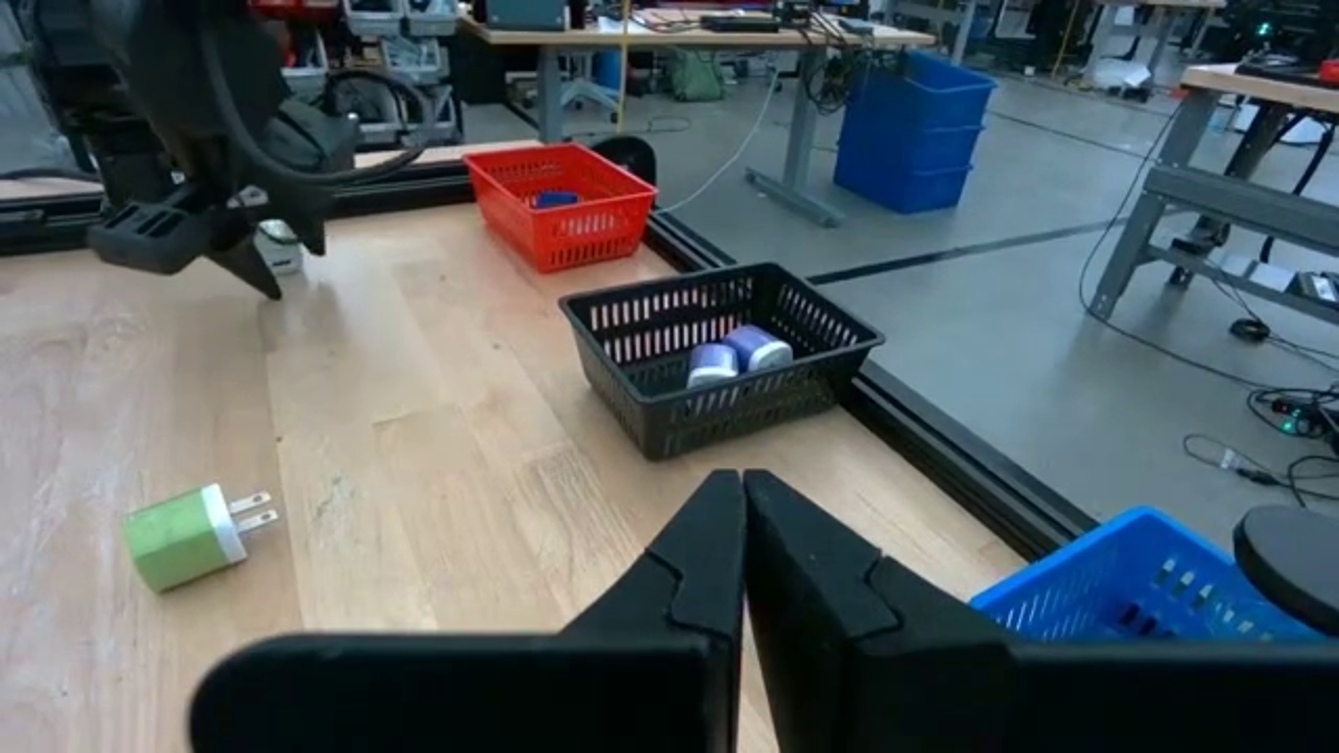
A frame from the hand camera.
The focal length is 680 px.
Is the black tray at [639, 323] too wide relative to a 7 cm gripper opening?
yes
to bring the green charger to the black tray at [639, 323], closer to camera or farther from camera?
farther
Across the image, toward the green charger, which way does the black tray at [639, 323] need to go? Left or right?
left
To reach the green charger in this image, which way should the black tray at [639, 323] go vertically?
down
